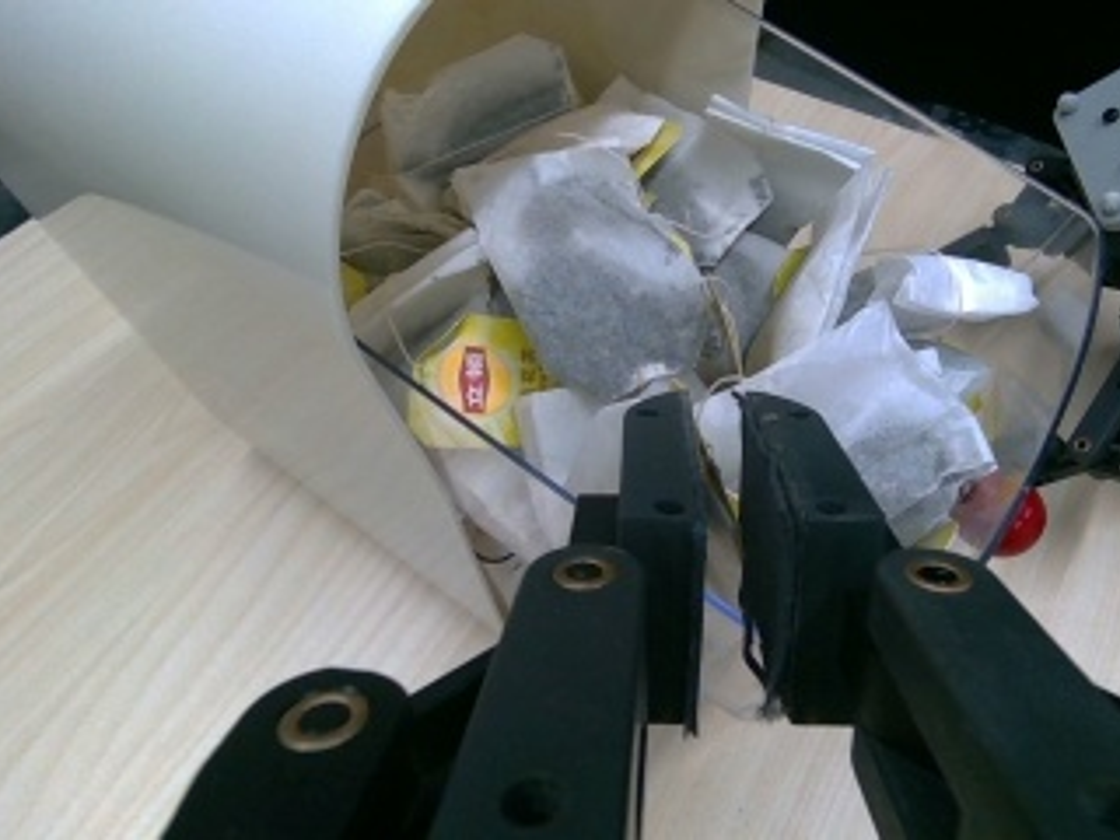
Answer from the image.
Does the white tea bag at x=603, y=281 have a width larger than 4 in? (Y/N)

N

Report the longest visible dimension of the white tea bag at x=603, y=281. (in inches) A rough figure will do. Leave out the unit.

2

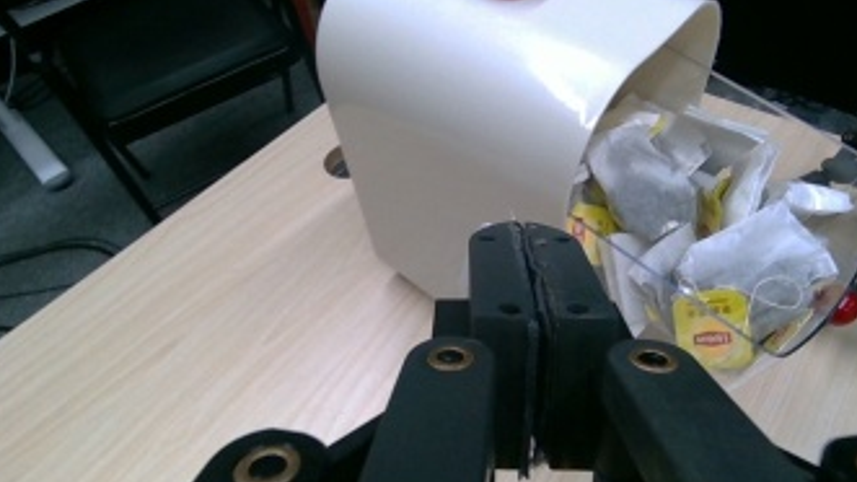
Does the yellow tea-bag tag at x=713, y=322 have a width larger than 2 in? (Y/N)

N

